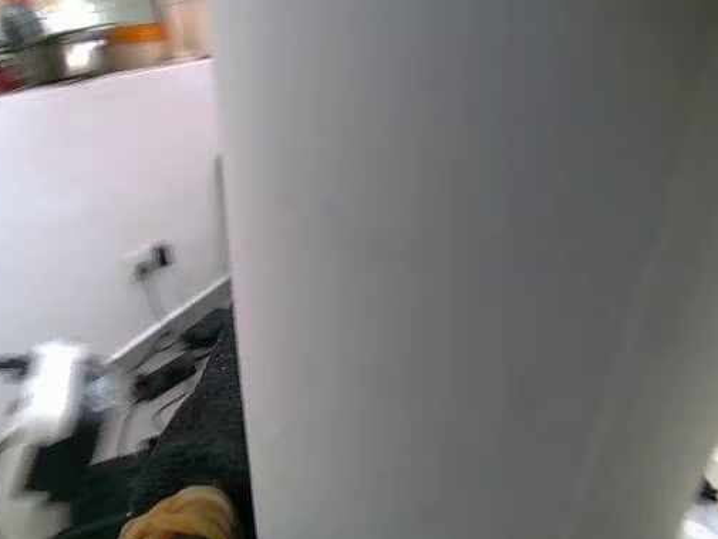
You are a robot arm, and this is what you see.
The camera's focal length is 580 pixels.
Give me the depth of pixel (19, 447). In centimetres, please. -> 17.8 centimetres
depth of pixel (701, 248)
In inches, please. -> 1.5 inches
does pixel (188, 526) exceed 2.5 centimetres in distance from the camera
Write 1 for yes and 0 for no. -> 1
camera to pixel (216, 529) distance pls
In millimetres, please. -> 60 millimetres
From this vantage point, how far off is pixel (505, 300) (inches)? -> 1.6 inches
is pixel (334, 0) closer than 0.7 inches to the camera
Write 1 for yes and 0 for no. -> 0
